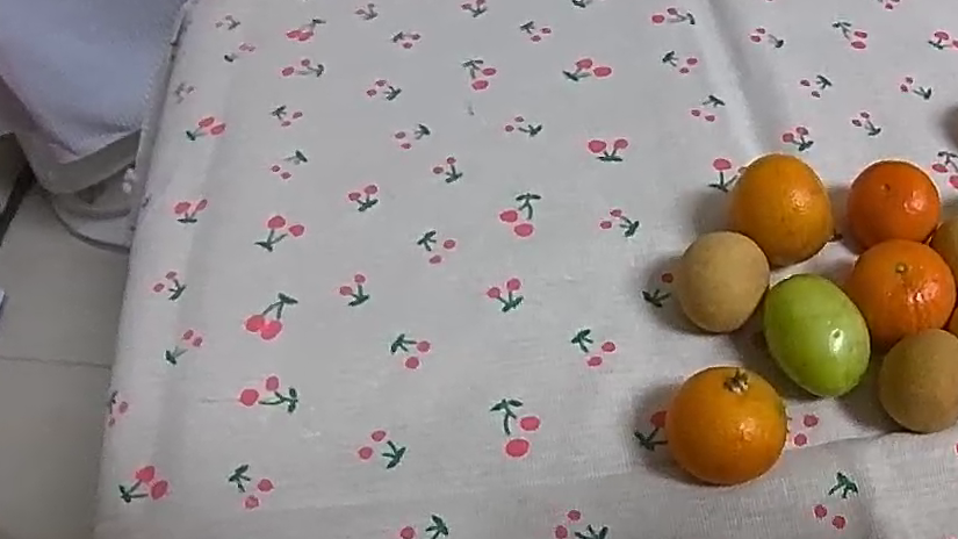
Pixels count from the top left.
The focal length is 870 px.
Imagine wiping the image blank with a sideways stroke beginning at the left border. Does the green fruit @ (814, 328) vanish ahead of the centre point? No.
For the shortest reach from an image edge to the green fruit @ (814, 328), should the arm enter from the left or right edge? Right.
